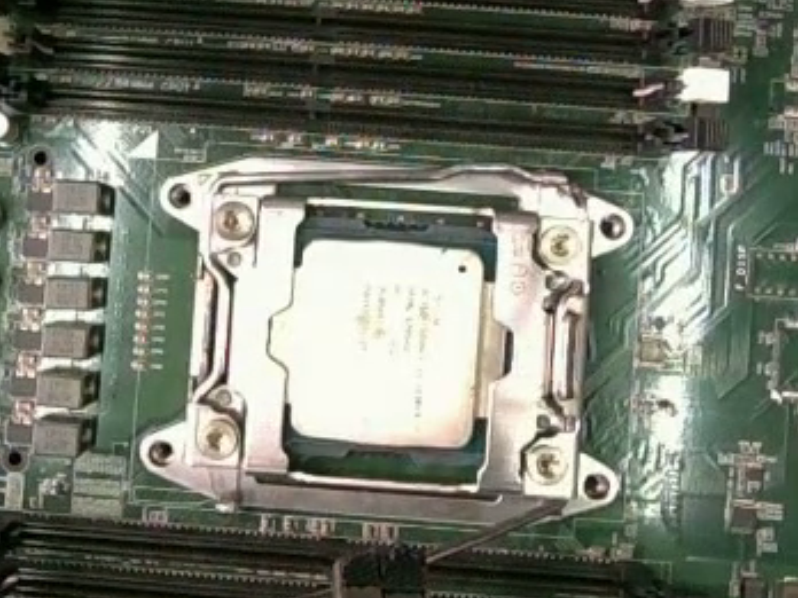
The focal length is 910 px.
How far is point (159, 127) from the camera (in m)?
0.201
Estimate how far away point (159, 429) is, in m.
0.197
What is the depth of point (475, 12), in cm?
20.0
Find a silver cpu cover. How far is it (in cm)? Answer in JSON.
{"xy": [390, 312], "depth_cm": 19.0}
